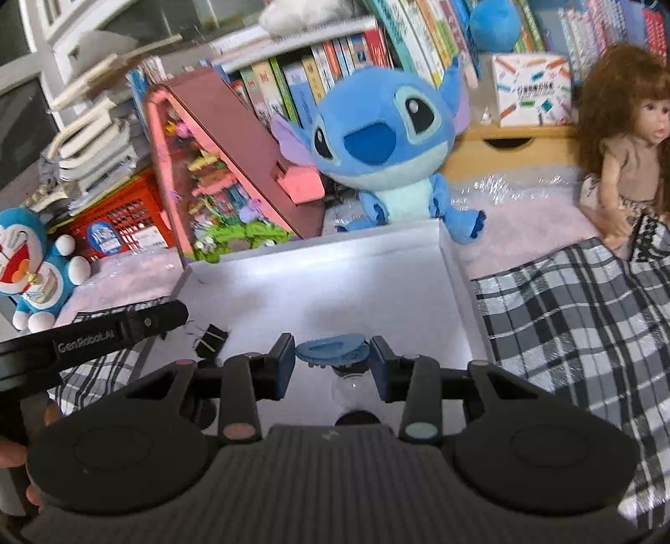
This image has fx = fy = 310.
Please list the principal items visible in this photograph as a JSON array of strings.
["blue plush toy with large ears", "blue and white cat plush toy", "doll with long brown hair", "books", "red plastic basket", "pink triangular case of small toys", "white tray", "black and white plaid cloth", "black gripper"]

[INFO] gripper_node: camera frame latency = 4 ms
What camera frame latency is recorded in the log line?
4 ms

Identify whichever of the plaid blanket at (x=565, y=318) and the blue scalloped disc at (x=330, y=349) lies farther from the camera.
The plaid blanket

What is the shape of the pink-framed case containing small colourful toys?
Roughly triangular, like a house roof.

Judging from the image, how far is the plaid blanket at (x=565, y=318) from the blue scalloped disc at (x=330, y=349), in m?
About 0.187 m

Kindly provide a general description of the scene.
A black gripper extends over a white tray, holding a small blue object between its jaws. Plush toys, a doll, a red basket and a pink case of small toys are arranged around the tray on plaid cloth and pale coverings. Rows of books stand on shelves in the background.

